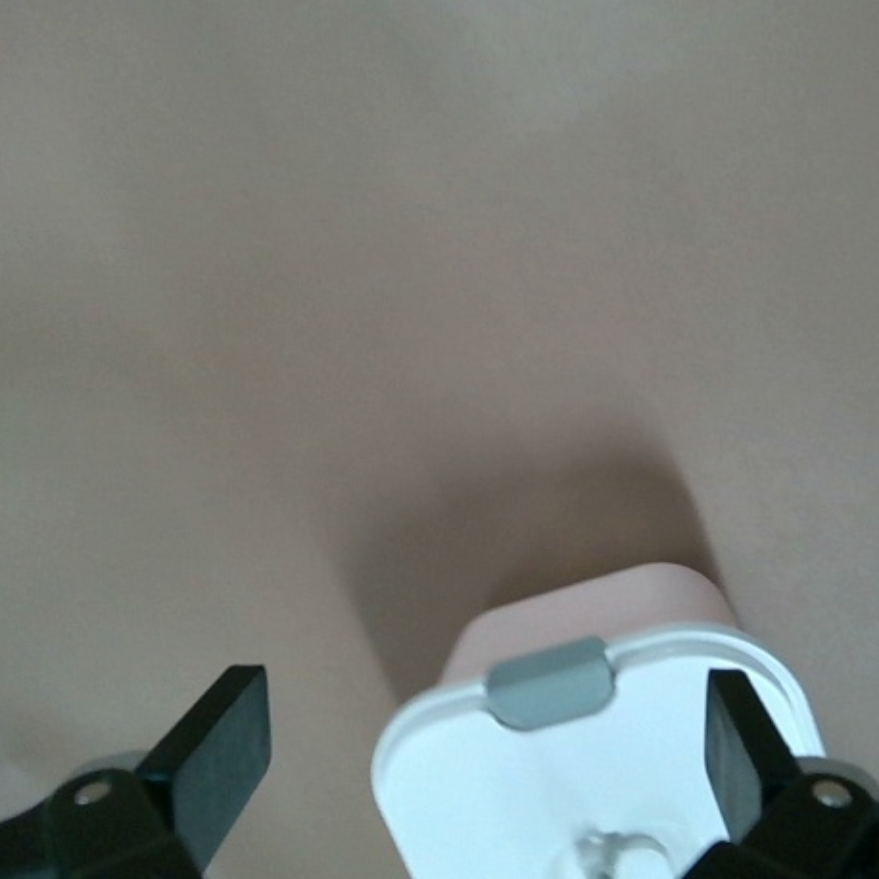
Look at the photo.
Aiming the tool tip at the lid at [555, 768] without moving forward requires 2.1 centimetres right and 13.7 centimetres down.
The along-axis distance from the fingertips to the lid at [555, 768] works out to 21.4 centimetres.
